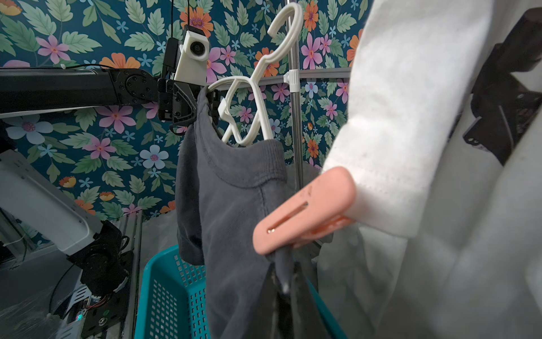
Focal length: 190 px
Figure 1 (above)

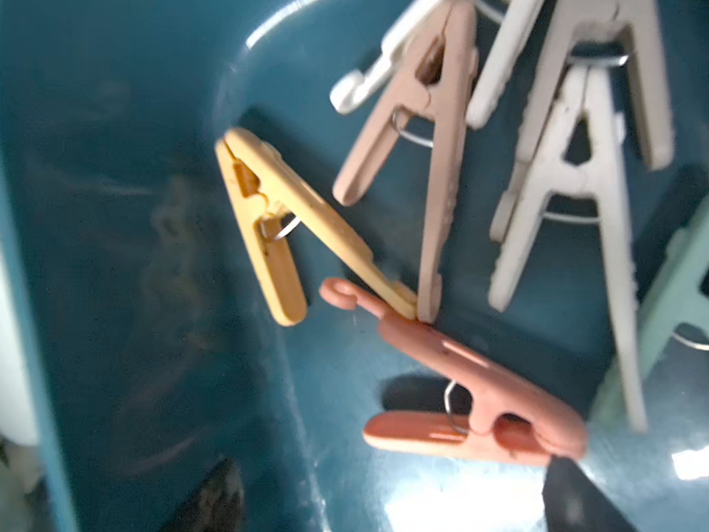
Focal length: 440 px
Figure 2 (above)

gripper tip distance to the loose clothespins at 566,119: 0.087 m
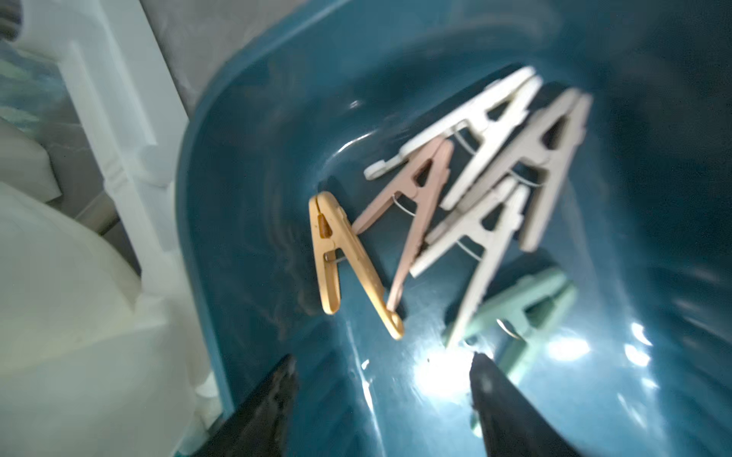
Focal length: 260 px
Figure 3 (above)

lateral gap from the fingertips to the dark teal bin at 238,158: left 0.056 m
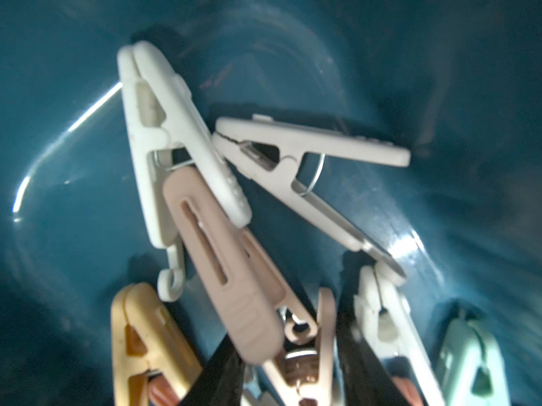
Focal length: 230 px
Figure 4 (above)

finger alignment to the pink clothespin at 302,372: right 0.006 m, then down 0.008 m
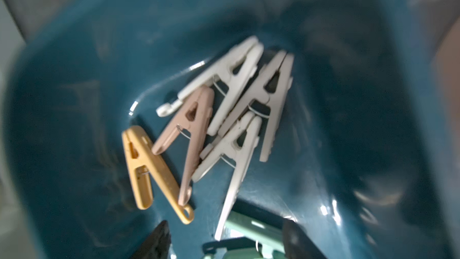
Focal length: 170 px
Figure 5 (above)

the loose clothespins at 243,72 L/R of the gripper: right
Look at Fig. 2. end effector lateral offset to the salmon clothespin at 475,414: right 0.023 m
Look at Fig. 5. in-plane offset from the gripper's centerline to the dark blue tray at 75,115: left 0.091 m, then up 0.049 m
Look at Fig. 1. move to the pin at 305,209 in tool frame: right 0.009 m, then up 0.042 m, then back 0.005 m
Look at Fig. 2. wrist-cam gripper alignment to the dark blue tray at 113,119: left 0.074 m, then up 0.060 m
